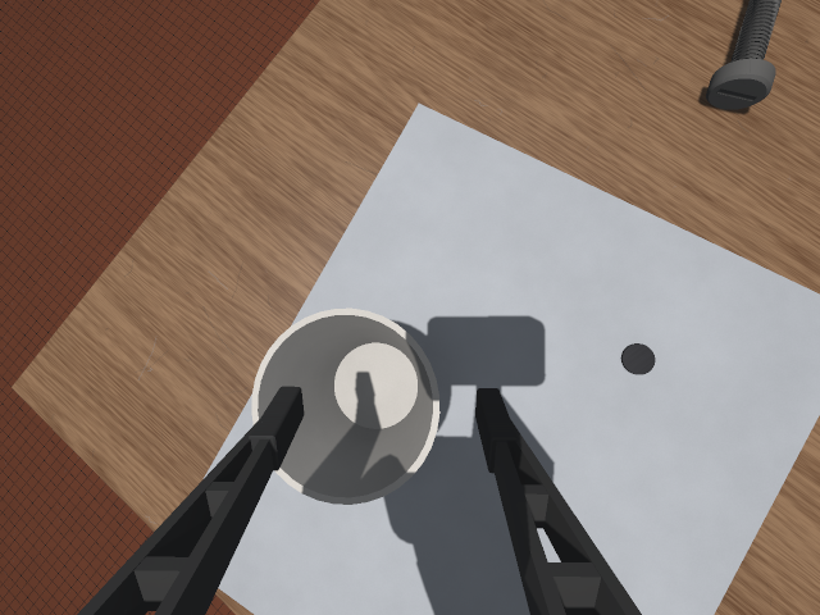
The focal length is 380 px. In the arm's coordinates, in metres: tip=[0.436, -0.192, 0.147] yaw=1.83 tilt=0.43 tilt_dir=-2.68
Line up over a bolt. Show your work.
Bolt: at (747, 65)
Where the gripper would land: (413, 378)
Error right in the picture ≈ 0.190 m
Error up in the picture ≈ 0.178 m
Picture right, in the arm's axes = (cos(yaw), sin(yaw)) = (cos(1.83), sin(1.83)) = (-0.256, 0.967)
Picture up, in the arm's axes = (-sin(yaw), cos(yaw)) = (-0.967, -0.256)
Move = error right × picture right + error up × picture up = 0.190 × (-0.256, 0.967) + 0.178 × (-0.967, -0.256) = (-0.221, 0.138) m
Goal = tip + move = (0.436, -0.192) + (-0.221, 0.138) = (0.215, -0.054) m
Distance to move = √((-0.221)² + 0.138²) = 0.261 m
Lined up to begin with (within 0.02 m)? 0.261 ≥ 0.02, so no
